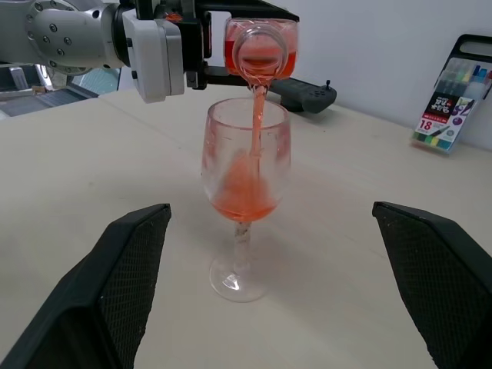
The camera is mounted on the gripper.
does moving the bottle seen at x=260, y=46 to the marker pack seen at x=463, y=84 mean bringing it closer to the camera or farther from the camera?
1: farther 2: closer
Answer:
1
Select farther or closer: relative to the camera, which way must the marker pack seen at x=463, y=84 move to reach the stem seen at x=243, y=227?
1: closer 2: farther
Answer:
1
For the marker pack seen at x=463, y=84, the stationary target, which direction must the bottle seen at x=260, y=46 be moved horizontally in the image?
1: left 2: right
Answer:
2
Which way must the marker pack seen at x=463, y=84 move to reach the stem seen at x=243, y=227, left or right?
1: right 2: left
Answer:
2
